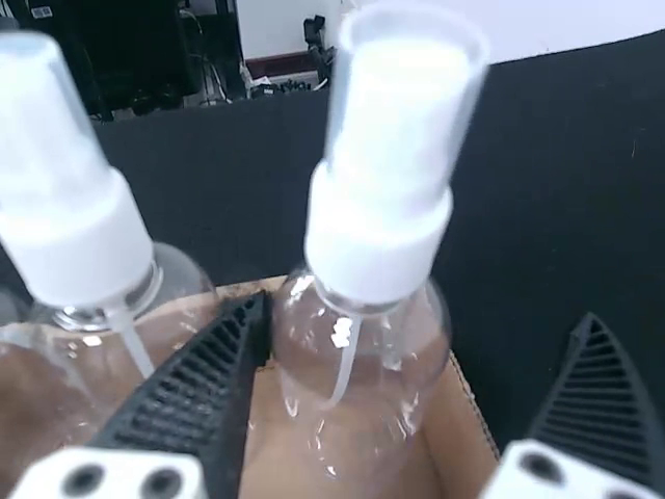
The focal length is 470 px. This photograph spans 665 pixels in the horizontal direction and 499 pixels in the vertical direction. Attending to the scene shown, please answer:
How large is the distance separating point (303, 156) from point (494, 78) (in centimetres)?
14.1

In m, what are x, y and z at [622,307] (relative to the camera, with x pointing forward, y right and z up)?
(0.199, 0.124, -0.027)

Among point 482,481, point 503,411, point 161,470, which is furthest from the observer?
point 503,411

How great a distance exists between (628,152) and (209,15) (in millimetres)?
1713

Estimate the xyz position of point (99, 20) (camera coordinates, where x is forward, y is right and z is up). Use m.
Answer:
(1.242, -0.598, 0.585)

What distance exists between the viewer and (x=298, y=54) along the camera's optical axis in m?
1.684

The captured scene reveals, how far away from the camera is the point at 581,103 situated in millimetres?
291

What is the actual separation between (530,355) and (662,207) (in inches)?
4.70

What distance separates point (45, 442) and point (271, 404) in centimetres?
7.7

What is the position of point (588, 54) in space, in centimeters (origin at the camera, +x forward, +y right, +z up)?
(32.7, 18.1, 13.0)

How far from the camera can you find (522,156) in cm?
26.0

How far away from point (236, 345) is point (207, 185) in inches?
6.32

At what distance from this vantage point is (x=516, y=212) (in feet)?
0.769

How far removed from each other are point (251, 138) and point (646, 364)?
0.717 feet

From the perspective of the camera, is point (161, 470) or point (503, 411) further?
point (503, 411)

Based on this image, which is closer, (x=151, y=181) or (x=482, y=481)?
(x=482, y=481)

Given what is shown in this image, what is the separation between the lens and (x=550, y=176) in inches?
9.86

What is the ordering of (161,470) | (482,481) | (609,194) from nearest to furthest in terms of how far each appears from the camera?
(161,470), (482,481), (609,194)

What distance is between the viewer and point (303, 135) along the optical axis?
27.4 centimetres

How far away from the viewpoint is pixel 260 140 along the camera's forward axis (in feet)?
0.894

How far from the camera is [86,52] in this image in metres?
1.273

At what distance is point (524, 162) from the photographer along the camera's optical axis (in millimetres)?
257
